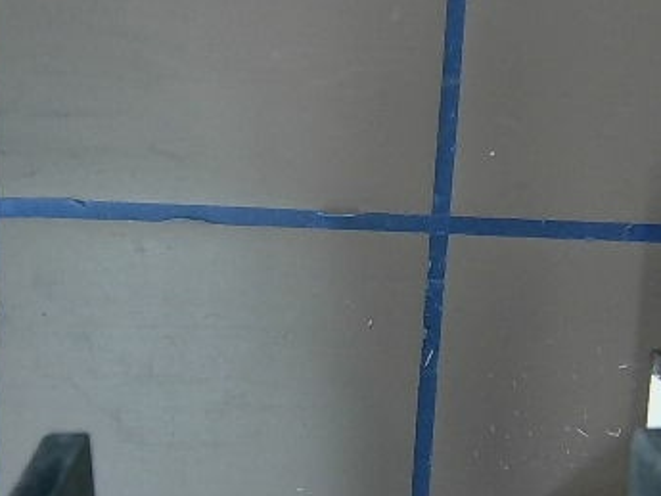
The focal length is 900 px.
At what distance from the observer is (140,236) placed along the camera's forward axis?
18.51 inches

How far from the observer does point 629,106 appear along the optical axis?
0.467 meters

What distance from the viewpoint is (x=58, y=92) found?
0.454 m

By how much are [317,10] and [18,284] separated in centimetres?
21.3

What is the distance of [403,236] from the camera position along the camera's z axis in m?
0.476

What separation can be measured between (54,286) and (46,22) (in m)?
0.138

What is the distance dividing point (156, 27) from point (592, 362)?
29.2cm

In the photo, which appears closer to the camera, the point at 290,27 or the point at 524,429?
the point at 290,27

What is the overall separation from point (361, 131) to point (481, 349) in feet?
0.443

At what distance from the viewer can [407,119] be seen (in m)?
0.464

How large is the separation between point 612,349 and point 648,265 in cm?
4.9

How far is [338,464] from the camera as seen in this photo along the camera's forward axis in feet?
1.636

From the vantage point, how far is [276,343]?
0.484m

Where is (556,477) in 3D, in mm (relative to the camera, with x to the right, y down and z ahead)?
(125, 127, 505)

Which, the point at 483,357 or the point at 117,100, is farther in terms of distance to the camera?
the point at 483,357

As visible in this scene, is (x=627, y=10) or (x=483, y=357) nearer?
(x=627, y=10)

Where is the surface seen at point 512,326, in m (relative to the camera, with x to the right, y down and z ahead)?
(0.098, 0.042, 0.487)

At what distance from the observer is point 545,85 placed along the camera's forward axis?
46.3 cm

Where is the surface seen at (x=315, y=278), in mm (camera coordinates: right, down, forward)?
(-8, 16, 478)

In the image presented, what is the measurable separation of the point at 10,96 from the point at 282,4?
5.81 inches

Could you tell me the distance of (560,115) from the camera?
0.467 m
